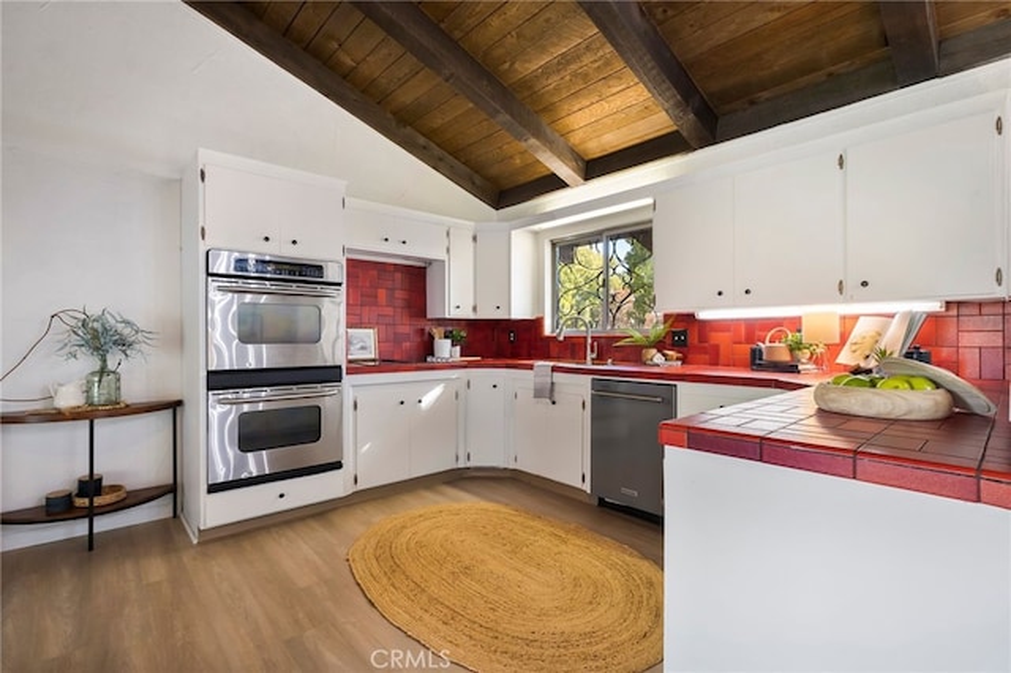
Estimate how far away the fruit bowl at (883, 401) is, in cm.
110.7
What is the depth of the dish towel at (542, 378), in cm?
345.9
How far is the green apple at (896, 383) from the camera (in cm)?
118.5
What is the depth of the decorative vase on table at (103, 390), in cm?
269.5
